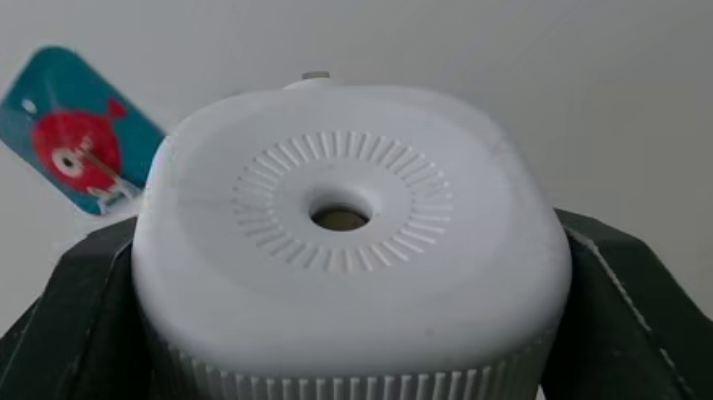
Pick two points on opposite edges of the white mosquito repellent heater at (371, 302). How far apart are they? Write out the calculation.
Physical size: about 4.8 cm
Edges: (141, 302), (563, 302)
Size in pixels = 563 - 141 = 422 px
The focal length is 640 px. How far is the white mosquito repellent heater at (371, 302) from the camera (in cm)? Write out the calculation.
Depth = focal length * physical size / size in pixels = 640 * 4.8 / 422 = 7.3 cm
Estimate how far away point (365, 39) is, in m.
0.24
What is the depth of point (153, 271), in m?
0.07
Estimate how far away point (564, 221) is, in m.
0.09
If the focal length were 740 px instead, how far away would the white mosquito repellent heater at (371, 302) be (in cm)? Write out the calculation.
Depth = focal length * physical size / size in pixels = 740 * 4.8 / 422 = 8.4 cm
